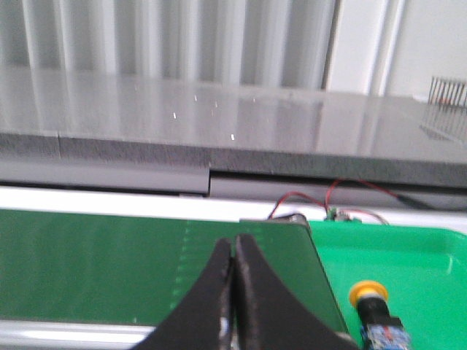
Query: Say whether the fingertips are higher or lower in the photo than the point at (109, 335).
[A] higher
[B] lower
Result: [A] higher
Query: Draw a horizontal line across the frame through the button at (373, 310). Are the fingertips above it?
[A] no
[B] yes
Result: [B] yes
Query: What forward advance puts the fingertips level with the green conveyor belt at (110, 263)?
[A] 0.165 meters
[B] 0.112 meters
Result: [A] 0.165 meters
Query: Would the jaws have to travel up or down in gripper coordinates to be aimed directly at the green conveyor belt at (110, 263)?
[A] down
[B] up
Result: [A] down
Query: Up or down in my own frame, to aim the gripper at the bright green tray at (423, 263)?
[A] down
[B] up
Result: [A] down
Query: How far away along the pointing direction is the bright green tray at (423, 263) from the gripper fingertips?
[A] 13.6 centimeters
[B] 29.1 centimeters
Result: [B] 29.1 centimeters
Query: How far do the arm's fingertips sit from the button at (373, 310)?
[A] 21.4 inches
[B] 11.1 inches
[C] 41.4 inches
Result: [B] 11.1 inches
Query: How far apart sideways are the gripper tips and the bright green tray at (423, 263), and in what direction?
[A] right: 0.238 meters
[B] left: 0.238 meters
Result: [A] right: 0.238 meters
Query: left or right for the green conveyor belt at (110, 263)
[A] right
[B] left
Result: [B] left
